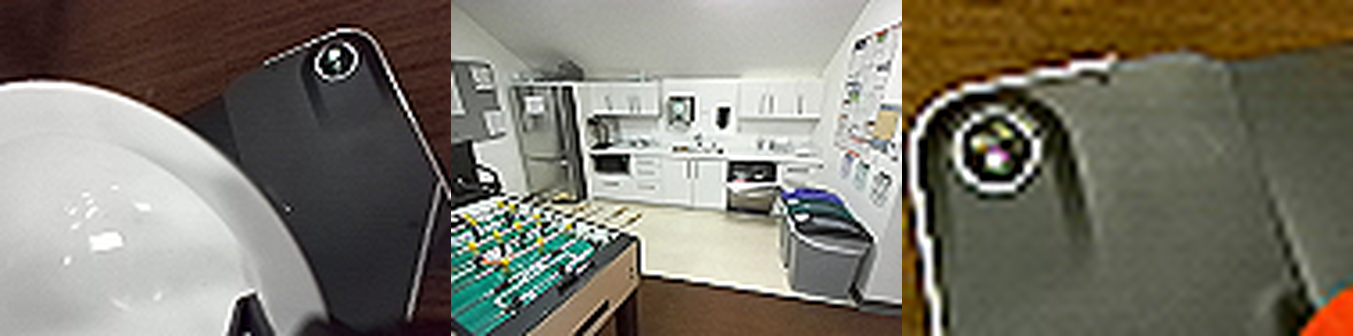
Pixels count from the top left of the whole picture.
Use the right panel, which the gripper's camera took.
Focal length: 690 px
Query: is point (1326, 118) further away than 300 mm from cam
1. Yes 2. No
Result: 1. Yes
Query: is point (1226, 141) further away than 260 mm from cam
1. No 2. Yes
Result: 2. Yes
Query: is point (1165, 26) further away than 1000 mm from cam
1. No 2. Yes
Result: 1. No
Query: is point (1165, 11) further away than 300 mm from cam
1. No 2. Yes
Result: 2. Yes
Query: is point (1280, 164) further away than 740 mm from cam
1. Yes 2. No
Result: 2. No
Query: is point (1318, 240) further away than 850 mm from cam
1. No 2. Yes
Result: 1. No
